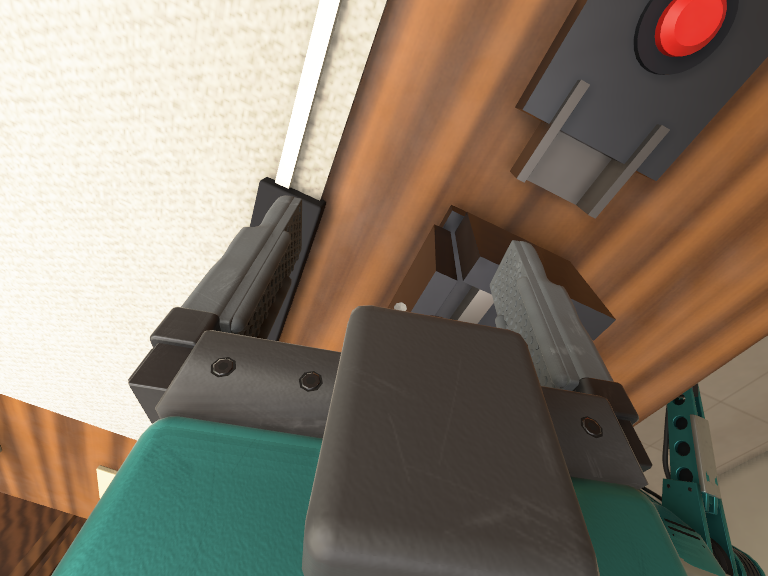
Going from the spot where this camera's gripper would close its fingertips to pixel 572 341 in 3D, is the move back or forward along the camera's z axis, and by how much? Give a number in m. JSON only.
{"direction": "back", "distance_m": 0.052}

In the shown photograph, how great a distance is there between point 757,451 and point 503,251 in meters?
2.12

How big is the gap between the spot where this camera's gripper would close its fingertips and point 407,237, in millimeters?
123

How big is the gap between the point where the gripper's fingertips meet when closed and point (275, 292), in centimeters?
6.2

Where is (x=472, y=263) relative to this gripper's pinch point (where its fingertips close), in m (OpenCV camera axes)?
(0.041, 0.007, 0.032)

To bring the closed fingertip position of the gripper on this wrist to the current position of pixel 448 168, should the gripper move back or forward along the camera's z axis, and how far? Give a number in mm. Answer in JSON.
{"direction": "forward", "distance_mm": 88}

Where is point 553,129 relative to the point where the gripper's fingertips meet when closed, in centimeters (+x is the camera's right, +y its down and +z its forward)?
(9.4, -7.5, 4.4)

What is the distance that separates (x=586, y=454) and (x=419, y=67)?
9.09 inches

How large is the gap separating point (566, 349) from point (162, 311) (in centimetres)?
37.6

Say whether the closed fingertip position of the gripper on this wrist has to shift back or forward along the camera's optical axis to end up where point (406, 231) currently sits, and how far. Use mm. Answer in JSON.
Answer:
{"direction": "forward", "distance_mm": 118}

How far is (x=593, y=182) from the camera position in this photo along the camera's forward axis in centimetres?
23.4

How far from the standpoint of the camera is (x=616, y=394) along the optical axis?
90 mm

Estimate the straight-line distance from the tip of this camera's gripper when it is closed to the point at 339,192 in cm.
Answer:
12.8

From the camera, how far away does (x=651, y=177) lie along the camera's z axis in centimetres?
21.3

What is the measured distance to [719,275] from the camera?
10.36 inches

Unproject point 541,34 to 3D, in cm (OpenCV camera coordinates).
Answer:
(9.5, -15.2, 19.9)

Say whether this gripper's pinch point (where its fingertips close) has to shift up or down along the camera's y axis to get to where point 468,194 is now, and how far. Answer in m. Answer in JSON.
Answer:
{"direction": "up", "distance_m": 0.051}

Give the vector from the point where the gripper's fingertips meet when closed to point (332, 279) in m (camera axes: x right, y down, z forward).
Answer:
(-0.057, 0.013, 0.151)

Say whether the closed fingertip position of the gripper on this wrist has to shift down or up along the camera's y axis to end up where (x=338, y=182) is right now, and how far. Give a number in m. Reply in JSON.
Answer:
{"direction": "up", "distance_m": 0.062}

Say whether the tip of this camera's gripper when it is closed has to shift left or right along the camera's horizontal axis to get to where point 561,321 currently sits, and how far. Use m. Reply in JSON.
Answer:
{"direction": "right", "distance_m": 0.051}
